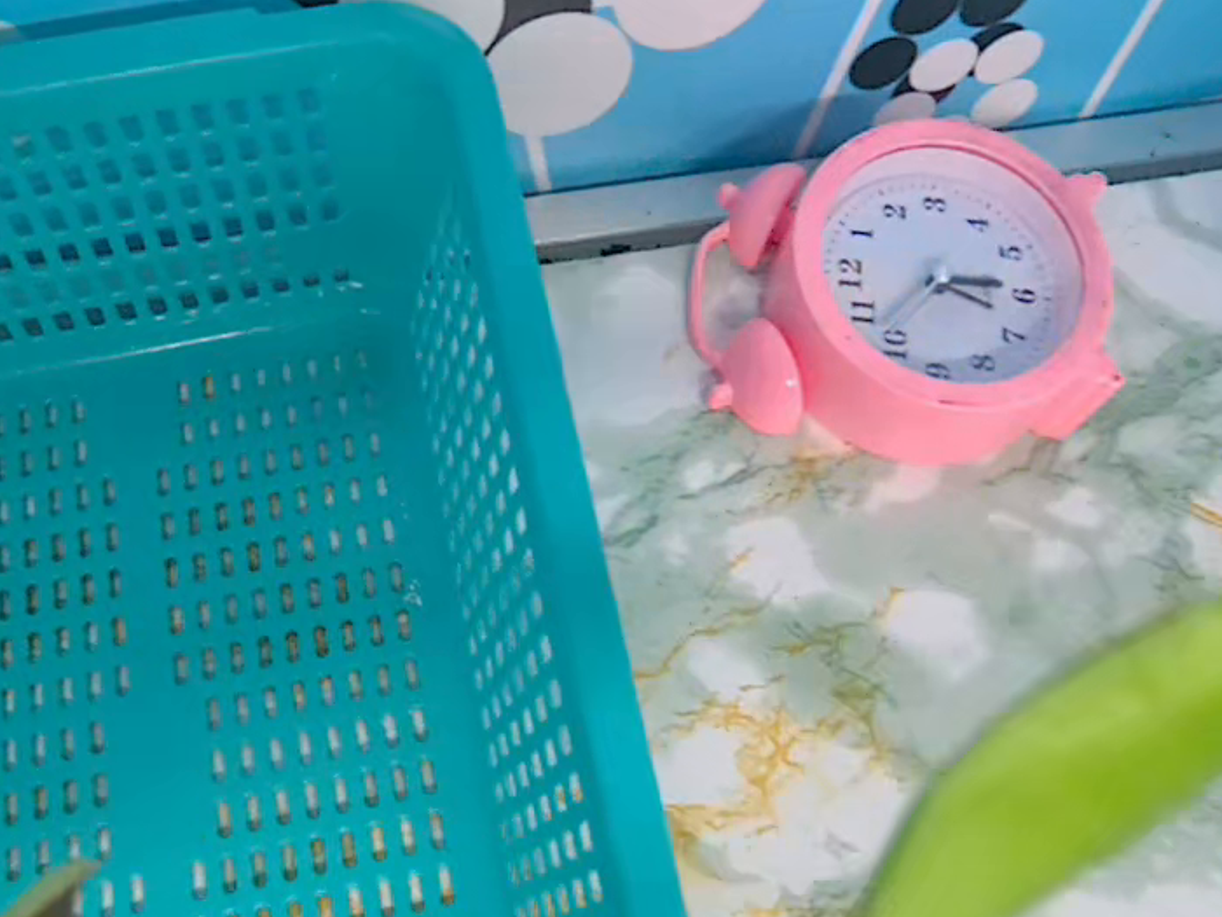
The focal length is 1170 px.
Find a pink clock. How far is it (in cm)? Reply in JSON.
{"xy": [936, 264], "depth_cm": 39.2}
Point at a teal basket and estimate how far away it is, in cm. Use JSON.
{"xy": [39, 505], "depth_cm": 39.5}
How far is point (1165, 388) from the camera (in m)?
0.406
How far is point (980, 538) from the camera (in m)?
0.388
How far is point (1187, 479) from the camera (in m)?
0.395
